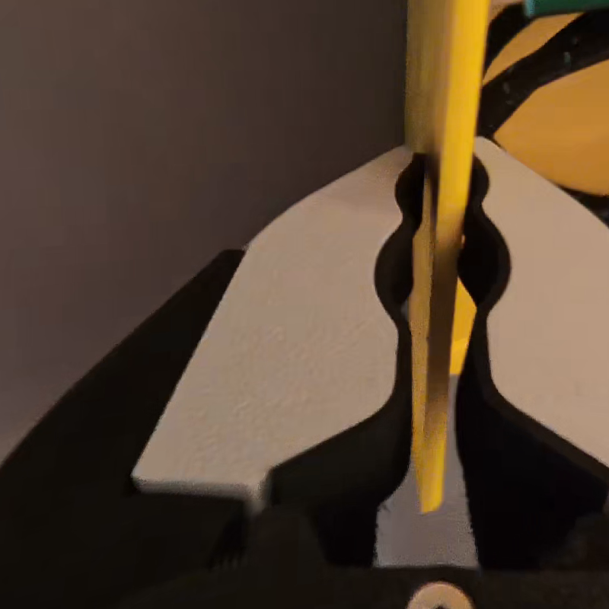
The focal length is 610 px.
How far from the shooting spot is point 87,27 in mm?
174

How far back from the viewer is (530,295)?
8.3cm

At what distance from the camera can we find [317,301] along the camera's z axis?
0.292 ft

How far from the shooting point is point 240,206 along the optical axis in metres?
0.217
